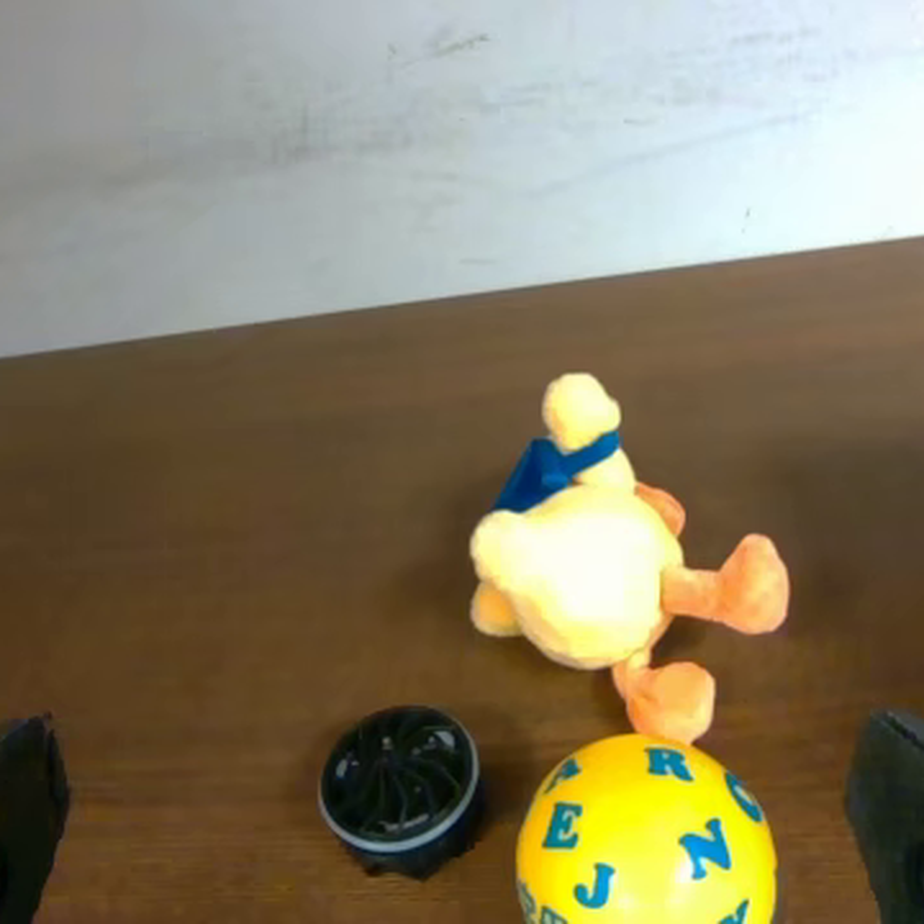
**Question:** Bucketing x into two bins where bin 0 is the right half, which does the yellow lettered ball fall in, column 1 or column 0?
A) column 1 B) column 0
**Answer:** B

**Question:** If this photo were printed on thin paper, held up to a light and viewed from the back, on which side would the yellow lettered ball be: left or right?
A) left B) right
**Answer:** A

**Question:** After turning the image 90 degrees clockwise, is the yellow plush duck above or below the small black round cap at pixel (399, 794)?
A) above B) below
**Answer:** B

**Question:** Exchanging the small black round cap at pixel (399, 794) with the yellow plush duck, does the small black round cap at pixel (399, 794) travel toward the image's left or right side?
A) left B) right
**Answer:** B

